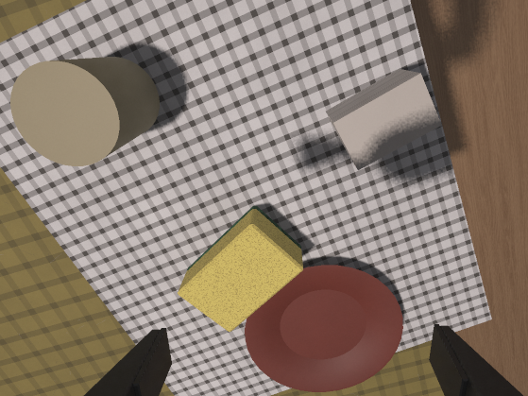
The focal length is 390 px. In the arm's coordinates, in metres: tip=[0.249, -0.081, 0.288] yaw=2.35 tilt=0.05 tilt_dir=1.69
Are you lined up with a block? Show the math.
Block: at (384, 116)
Where the gripper would land: (289, 175)
Gap right in the image ≈ 0.065 m
Gap up in the image ≈ 0.056 m
Image right, in the arm's axes = (cos(yaw), sin(yaw)) = (cos(2.35), sin(2.35)) = (-0.703, 0.711)
Image up, in the arm's axes = (-sin(yaw), cos(yaw)) = (-0.711, -0.703)
Move = gap right × image right + gap up × image up = 0.065 × (-0.703, 0.711) + 0.056 × (-0.711, -0.703) = (-0.086, 0.007) m
Target = tip + move = (0.249, -0.081) + (-0.086, 0.007) = (0.163, -0.074) m
Length of the move = √((-0.086)² + 0.007²) = 0.086 m
Lined up (within 0.02 m)? 0.086 ≥ 0.02, so no
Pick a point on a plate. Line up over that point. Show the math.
Plate: at (325, 330)
Where the gripper would land: (289, 175)
Gap right in the image ≈ 0.032 m
Gap up in the image ≈ -0.161 m
Image right, in the arm's axes = (cos(yaw), sin(yaw)) = (cos(2.35), sin(2.35)) = (-0.703, 0.711)
Image up, in the arm's axes = (-sin(yaw), cos(yaw)) = (-0.711, -0.703)
Move = gap right × image right + gap up × image up = 0.032 × (-0.703, 0.711) + (-0.161) × (-0.711, -0.703) = (0.092, 0.136) m
Target = tip + move = (0.249, -0.081) + (0.092, 0.136) = (0.341, 0.055) m
Length of the move = √(0.092² + 0.136²) = 0.164 m
Lined up already (within 0.02 m)? 0.164 ≥ 0.02, so no
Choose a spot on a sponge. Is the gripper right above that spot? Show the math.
Sponge: at (242, 269)
Where the gripper would land: (289, 175)
Gap right in the image ≈ -0.041 m
Gap up in the image ≈ -0.065 m
Image right, in the arm's axes = (cos(yaw), sin(yaw)) = (cos(2.35), sin(2.35)) = (-0.703, 0.711)
Image up, in the arm's axes = (-sin(yaw), cos(yaw)) = (-0.711, -0.703)
Move = gap right × image right + gap up × image up = -0.041 × (-0.703, 0.711) + (-0.065) × (-0.711, -0.703) = (0.075, 0.017) m
Target = tip + move = (0.249, -0.081) + (0.075, 0.017) = (0.324, -0.064) m
Length of the move = √(0.075² + 0.017²) = 0.077 m
Lined up (within 0.02 m)? 0.077 ≥ 0.02, so no
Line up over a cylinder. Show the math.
Cylinder: at (83, 107)
Where the gripper would land: (289, 175)
Gap right in the image ≈ -0.117 m
Gap up in the image ≈ 0.069 m
Image right, in the arm's axes = (cos(yaw), sin(yaw)) = (cos(2.35), sin(2.35)) = (-0.703, 0.711)
Image up, in the arm's axes = (-sin(yaw), cos(yaw)) = (-0.711, -0.703)
Move = gap right × image right + gap up × image up = -0.117 × (-0.703, 0.711) + 0.069 × (-0.711, -0.703) = (0.033, -0.132) m
Target = tip + move = (0.249, -0.081) + (0.033, -0.132) = (0.282, -0.213) m
Length of the move = √(0.033² + (-0.132)²) = 0.136 m
Lined up already (within 0.02 m)? 0.136 ≥ 0.02, so no
